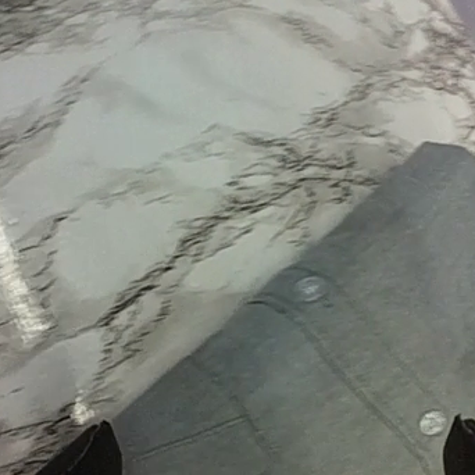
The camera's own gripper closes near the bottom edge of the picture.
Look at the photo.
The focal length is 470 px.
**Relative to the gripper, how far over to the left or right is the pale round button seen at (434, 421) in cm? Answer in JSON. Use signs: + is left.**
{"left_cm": -7.1}

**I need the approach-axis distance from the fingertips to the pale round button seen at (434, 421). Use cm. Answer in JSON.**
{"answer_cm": 7.4}

